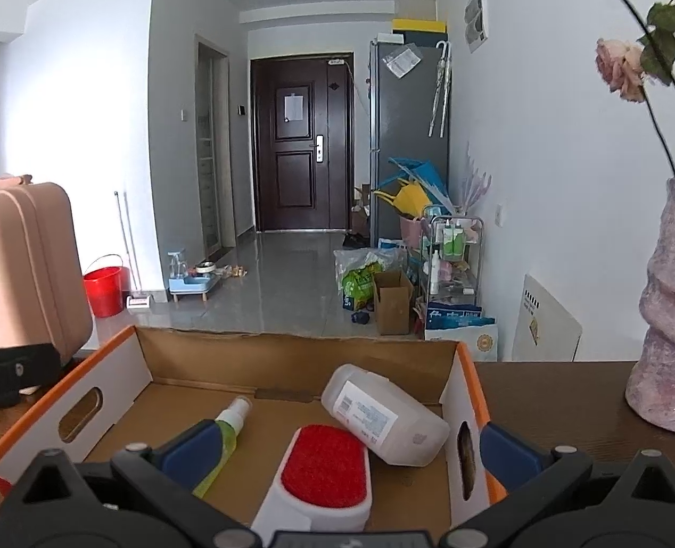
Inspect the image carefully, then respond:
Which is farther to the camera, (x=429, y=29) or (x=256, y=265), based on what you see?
(x=256, y=265)

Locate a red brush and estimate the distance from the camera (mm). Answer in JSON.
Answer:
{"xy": [325, 460], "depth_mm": 214}

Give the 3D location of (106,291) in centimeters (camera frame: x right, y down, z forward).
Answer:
(-163.5, 7.0, 246.6)

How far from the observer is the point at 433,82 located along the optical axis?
2.464 m

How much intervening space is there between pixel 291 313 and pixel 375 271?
584mm

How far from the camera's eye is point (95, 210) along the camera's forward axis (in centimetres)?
244.0

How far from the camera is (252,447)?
0.295 meters

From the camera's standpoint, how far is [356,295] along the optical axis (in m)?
2.353

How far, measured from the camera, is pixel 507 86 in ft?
4.492

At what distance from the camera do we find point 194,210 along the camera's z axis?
314.5cm

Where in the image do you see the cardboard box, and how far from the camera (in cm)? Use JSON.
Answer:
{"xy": [298, 356], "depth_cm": 34.2}

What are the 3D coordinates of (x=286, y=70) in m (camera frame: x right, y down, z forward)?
(-0.583, -2.329, 4.058)

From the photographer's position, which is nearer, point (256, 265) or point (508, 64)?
point (508, 64)

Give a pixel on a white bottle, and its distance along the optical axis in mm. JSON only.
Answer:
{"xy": [384, 415], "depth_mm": 249}

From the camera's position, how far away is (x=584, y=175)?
848 mm

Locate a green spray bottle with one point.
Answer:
(229,425)

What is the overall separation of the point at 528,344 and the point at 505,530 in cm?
125.5

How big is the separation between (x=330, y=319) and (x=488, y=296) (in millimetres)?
1018

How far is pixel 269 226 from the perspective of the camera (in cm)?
466.0

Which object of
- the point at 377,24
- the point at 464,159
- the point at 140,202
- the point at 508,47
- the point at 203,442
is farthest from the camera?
the point at 377,24

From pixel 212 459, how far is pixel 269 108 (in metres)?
4.612
